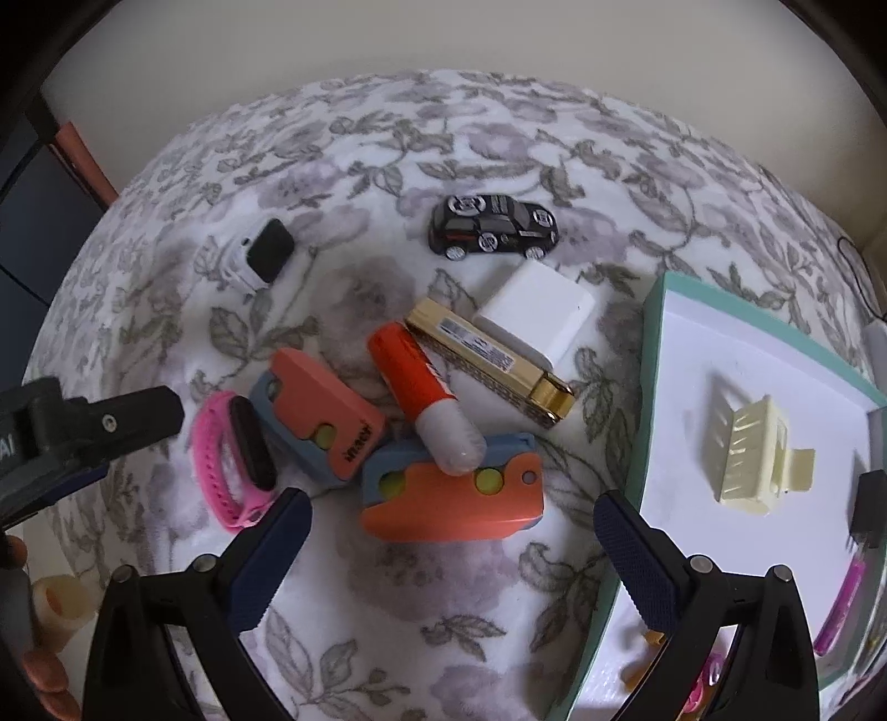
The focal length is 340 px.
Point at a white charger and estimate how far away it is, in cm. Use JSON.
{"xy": [537, 314], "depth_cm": 13.7}
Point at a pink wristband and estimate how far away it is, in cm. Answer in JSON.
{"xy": [210, 429], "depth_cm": 13.8}
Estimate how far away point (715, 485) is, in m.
0.126
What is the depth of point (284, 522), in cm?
8.6
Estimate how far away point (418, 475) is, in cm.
12.5
